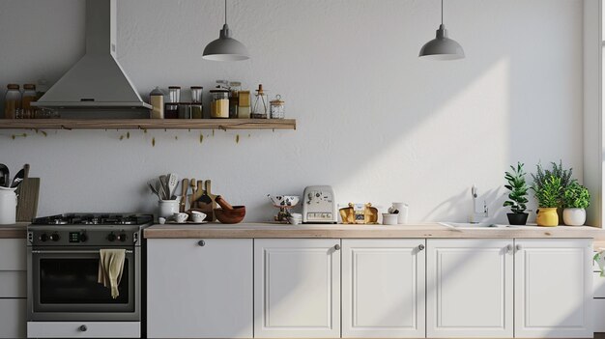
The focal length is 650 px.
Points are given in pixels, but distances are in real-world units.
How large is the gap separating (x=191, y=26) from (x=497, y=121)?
8.13 ft

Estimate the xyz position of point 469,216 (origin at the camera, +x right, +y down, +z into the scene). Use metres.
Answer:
(1.29, 0.37, 5.01)

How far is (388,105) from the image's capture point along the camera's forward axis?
502 centimetres

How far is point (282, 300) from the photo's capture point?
4.43 metres

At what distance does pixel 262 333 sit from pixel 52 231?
1570 mm

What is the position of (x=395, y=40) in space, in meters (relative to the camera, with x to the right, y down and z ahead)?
(0.72, -1.00, 5.02)

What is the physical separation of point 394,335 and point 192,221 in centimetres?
167

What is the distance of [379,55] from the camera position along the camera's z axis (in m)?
5.02

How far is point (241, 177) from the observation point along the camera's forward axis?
16.5 ft

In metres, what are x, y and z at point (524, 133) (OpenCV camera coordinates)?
(1.72, -0.28, 5.04)

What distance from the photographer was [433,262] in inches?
175

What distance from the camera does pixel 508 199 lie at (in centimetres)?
506

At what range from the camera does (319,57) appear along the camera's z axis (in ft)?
16.4

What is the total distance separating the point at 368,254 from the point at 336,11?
1.91 meters

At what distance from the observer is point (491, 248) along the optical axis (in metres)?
4.44

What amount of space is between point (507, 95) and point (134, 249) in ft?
9.90

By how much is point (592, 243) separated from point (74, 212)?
3825 millimetres

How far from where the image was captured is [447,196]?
16.5 ft
